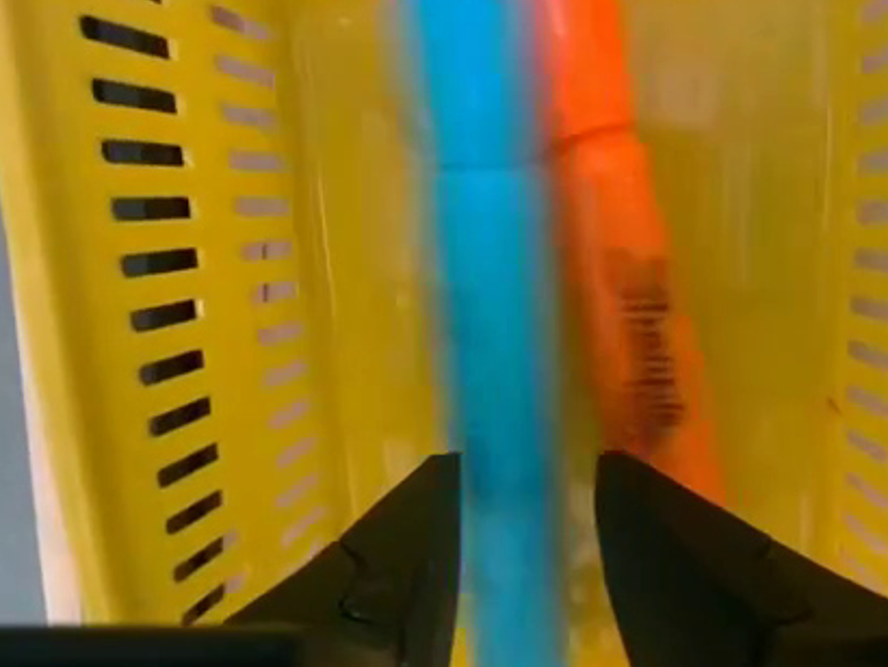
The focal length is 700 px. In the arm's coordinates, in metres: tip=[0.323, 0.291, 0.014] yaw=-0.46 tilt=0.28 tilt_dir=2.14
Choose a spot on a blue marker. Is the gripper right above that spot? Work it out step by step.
Blue marker: at (488, 315)
Going straight down, the gripper lands at: (534, 488)
Error right in the picture ≈ -0.005 m
Error up in the picture ≈ 0.029 m
Picture right, in the arm's axes = (cos(yaw), sin(yaw)) = (cos(-0.46), sin(-0.46)) = (0.896, -0.444)
Picture up, in the arm's axes = (-sin(yaw), cos(yaw)) = (0.444, 0.896)
Move = error right × picture right + error up × picture up = -0.005 × (0.896, -0.444) + 0.029 × (0.444, 0.896) = (0.008, 0.028) m
Target = tip + move = (0.323, 0.291) + (0.008, 0.028) = (0.331, 0.319) m
Length of the move = √(0.008² + 0.028²) = 0.029 m
Lined up (within 0.02 m)? 0.029 ≥ 0.02, so no
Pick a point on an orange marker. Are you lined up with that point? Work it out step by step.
Orange marker: at (607, 252)
Going straight down, the gripper lands at: (534, 488)
Error right in the picture ≈ 0.010 m
Error up in the picture ≈ 0.036 m
Picture right, in the arm's axes = (cos(yaw), sin(yaw)) = (cos(-0.46), sin(-0.46)) = (0.896, -0.444)
Picture up, in the arm's axes = (-sin(yaw), cos(yaw)) = (0.444, 0.896)
Move = error right × picture right + error up × picture up = 0.010 × (0.896, -0.444) + 0.036 × (0.444, 0.896) = (0.025, 0.028) m
Target = tip + move = (0.323, 0.291) + (0.025, 0.028) = (0.348, 0.319) m
Length of the move = √(0.025² + 0.028²) = 0.038 m
Lined up (within 0.02 m)? 0.038 ≥ 0.02, so no
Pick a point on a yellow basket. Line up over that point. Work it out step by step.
Yellow basket: at (163, 295)
Going straight down, the gripper lands at: (534, 488)
Error right in the picture ≈ -0.042 m
Error up in the picture ≈ 0.033 m
Picture right, in the arm's axes = (cos(yaw), sin(yaw)) = (cos(-0.46), sin(-0.46)) = (0.896, -0.444)
Picture up, in the arm's axes = (-sin(yaw), cos(yaw)) = (0.444, 0.896)
Move = error right × picture right + error up × picture up = -0.042 × (0.896, -0.444) + 0.033 × (0.444, 0.896) = (-0.023, 0.048) m
Target = tip + move = (0.323, 0.291) + (-0.023, 0.048) = (0.300, 0.339) m
Length of the move = √((-0.023)² + 0.048²) = 0.053 m
Lined up to begin with (within 0.02 m)? 0.053 ≥ 0.02, so no
